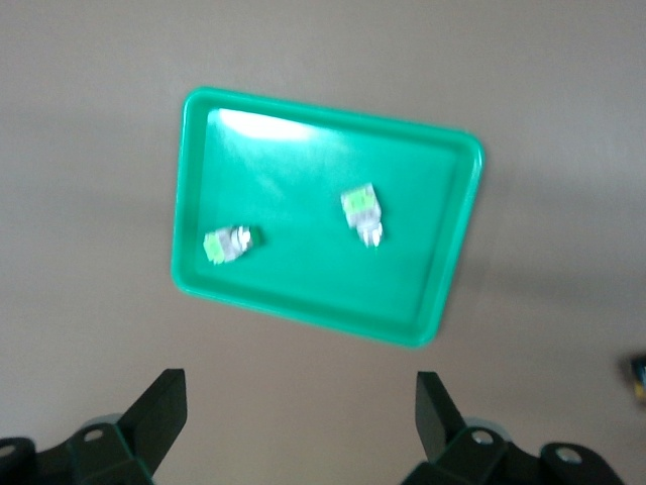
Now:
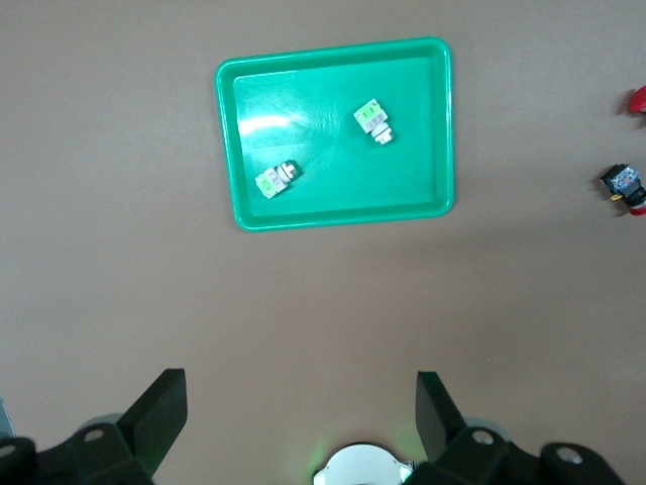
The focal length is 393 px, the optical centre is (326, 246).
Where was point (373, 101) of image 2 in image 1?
[369, 189]
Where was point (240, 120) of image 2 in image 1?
[206, 161]
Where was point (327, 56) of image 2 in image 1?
[326, 117]
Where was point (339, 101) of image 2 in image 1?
[329, 173]
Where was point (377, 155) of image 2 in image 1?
[357, 250]
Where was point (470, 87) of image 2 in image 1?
[498, 205]
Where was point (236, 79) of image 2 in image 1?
[212, 111]
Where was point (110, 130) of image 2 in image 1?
[56, 127]
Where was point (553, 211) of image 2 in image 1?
[556, 382]
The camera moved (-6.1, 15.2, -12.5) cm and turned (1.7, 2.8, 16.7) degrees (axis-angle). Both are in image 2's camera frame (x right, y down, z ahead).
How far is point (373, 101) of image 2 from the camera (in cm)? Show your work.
In image 1: (369, 189)
Lens distortion: small
Without the rotation = (369, 189) rotated by (-1.7, -2.8, -16.7) degrees = (333, 194)
Parallax in y = 194 − 101 = 93 px
Pixels from centre = 194 − 246 = -52 px
Depth = (focal length × move down − pixels from centre × move ahead) ÷ parallax = (393 × 15.2 − (-52) × (-12.5)) ÷ 93 = (5973.6 − 650) ÷ 93 = 5323.6 ÷ 93 = 57.2 cm
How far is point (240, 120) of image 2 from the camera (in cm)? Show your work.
In image 1: (206, 161)
Lens distortion: small
Without the rotation = (206, 161) rotated by (-1.7, -2.8, -16.7) degrees = (167, 213)
Parallax in y = 213 − 120 = 93 px
Pixels from centre = 213 − 246 = -33 px
Depth = (focal length × move down − pixels from centre × move ahead) ÷ parallax = (393 × 15.2 − (-33) × (-12.5)) ÷ 93 = (5973.6 − 412.5) ÷ 93 = 5561.1 ÷ 93 = 59.8 cm
